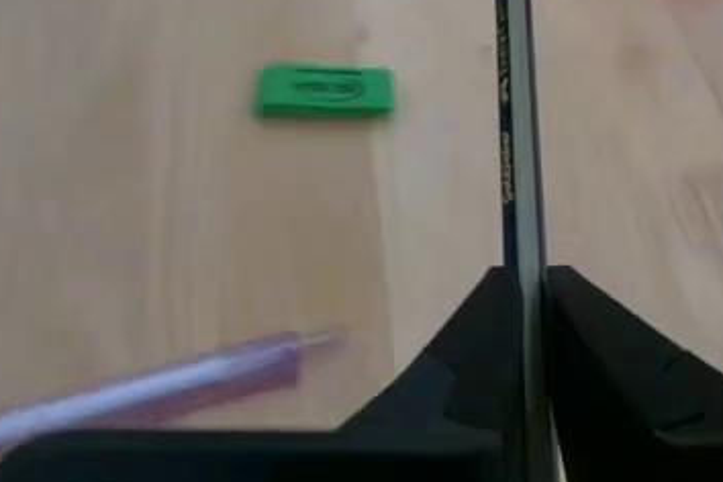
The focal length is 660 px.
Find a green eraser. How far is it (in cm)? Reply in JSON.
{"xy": [327, 90], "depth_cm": 23.2}
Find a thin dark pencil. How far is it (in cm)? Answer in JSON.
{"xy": [511, 97], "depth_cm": 12.4}
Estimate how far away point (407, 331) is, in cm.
19.1
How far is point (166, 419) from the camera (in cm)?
16.7
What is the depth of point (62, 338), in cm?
17.5
